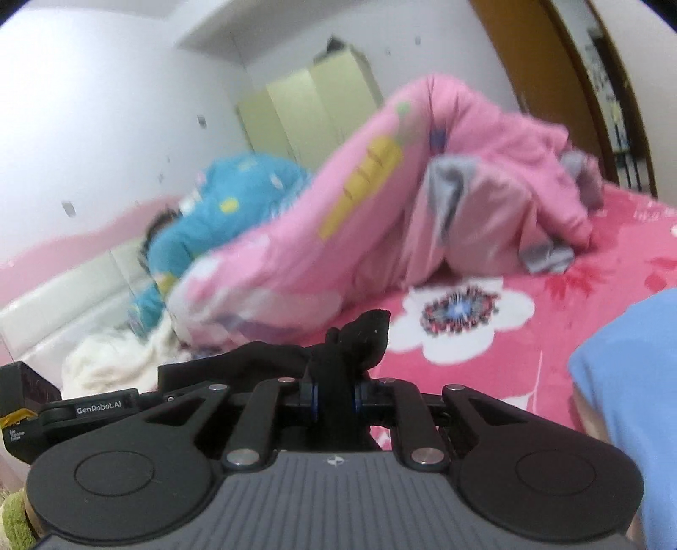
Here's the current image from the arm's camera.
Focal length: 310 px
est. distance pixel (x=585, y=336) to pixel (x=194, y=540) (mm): 400
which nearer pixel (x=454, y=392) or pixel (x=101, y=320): pixel (x=454, y=392)
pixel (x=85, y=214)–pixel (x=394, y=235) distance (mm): 1359
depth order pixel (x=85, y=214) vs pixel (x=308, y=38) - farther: pixel (x=308, y=38)
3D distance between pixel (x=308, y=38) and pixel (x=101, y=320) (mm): 2635
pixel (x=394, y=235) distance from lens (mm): 601
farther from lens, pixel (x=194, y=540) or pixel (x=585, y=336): pixel (x=585, y=336)
